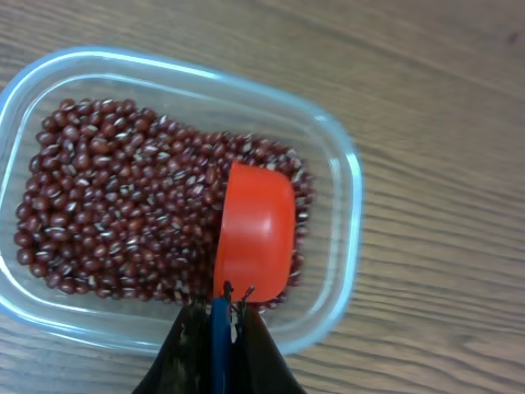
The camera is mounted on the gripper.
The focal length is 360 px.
How much up-down offset separates the bowl @ column 213, row 100 from the TCP's approach line in the tool frame?
A) 4.3 cm down
B) 4.3 cm up
Answer: B
How far must the end effector move forward until its tips are level with the bowl @ column 213, row 100?
A) 6.4 cm
B) 9.5 cm
Answer: B
Compute the lateral displacement of the bowl @ column 213, row 100 from the center of the fingertips. I need it in centimeters.
Answer: 0.9 cm to the left
